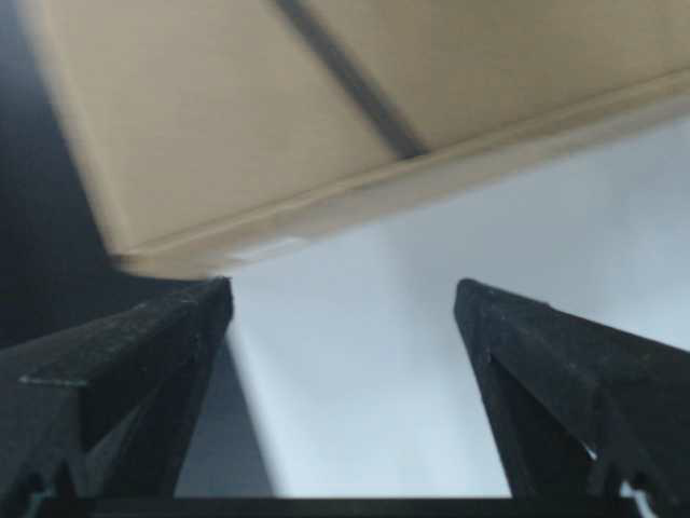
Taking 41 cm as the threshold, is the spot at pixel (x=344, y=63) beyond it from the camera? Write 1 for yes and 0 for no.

0

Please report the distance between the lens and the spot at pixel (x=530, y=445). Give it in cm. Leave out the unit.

12.6

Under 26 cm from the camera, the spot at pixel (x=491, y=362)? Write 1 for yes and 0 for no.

1

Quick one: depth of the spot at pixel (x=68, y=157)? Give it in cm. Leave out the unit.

32.1

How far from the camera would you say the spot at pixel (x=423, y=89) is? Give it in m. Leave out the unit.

0.196

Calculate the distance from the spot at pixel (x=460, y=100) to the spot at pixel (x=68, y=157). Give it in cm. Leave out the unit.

20.2

